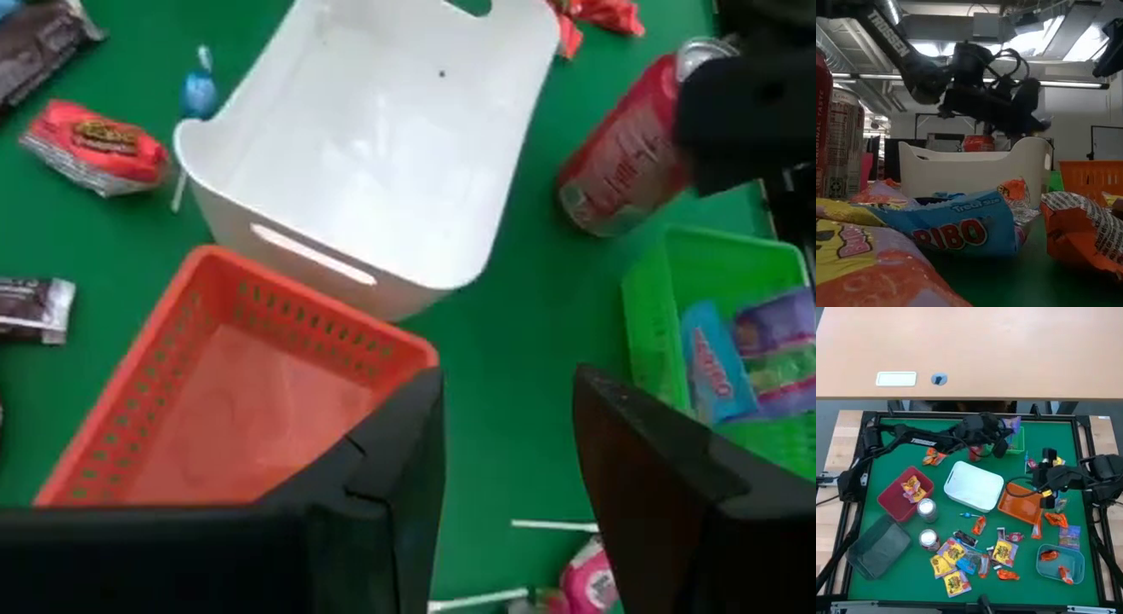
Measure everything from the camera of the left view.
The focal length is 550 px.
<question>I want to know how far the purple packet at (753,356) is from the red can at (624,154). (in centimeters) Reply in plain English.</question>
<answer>My estimate is 15.4 cm.</answer>
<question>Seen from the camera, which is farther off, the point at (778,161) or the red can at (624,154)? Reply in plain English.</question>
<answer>I'd go with the red can at (624,154).</answer>
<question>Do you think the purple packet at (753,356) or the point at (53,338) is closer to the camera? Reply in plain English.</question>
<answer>The point at (53,338) is in front.</answer>
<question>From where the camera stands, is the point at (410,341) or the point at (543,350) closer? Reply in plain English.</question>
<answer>I'd say the point at (410,341).</answer>
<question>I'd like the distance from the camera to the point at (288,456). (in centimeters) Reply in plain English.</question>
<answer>Roughly 27.0 cm.</answer>
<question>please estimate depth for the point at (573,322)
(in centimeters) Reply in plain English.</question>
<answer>The camera is 33.9 cm from the point at (573,322).</answer>
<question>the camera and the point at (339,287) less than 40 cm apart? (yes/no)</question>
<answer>Yes</answer>
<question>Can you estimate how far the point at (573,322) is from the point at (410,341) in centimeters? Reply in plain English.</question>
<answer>About 13.9 cm, straight-line.</answer>
